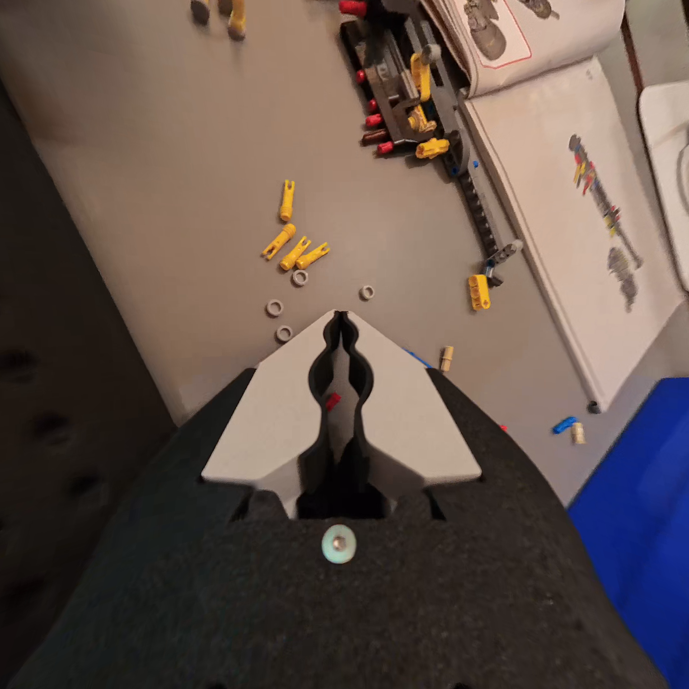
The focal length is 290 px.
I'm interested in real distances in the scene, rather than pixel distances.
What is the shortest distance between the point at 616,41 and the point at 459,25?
0.246 metres

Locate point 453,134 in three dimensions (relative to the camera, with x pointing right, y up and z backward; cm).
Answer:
(6.7, 12.9, -17.7)

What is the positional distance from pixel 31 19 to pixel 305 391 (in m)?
0.176

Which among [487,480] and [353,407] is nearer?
[487,480]

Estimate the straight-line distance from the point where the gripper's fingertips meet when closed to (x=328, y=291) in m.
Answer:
0.015

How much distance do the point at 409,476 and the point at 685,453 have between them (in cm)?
28.5

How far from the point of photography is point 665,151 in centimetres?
31.3

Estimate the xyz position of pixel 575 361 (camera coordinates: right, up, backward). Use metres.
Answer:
(0.187, -0.014, -0.235)

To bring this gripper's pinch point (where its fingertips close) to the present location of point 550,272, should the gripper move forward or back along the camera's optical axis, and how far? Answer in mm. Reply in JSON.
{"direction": "forward", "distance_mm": 73}

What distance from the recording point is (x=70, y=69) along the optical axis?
11.4 cm

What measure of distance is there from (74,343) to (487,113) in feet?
0.887

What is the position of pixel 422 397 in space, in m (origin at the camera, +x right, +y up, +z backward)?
(0.023, -0.016, -0.084)

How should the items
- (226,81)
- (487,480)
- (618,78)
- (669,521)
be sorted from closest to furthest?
(487,480) → (226,81) → (669,521) → (618,78)

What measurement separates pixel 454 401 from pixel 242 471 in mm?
59

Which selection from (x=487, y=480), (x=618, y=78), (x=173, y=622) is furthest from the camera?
(x=618, y=78)

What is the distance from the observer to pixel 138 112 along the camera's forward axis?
12.3cm

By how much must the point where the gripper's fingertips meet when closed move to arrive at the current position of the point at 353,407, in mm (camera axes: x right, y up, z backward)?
(6, -49, -4)

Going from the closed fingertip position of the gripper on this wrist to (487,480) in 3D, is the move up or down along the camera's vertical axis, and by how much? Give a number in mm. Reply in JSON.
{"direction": "down", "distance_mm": 45}

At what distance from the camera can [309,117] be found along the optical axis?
6.07 inches

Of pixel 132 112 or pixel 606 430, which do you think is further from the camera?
pixel 606 430

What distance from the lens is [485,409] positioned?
195mm

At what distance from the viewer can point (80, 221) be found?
113 mm

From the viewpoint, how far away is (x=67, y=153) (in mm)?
112

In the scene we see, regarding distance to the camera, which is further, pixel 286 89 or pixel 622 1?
pixel 622 1

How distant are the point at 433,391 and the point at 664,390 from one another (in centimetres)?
34.1

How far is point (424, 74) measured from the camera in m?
0.170

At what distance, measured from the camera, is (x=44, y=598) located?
0.088 m
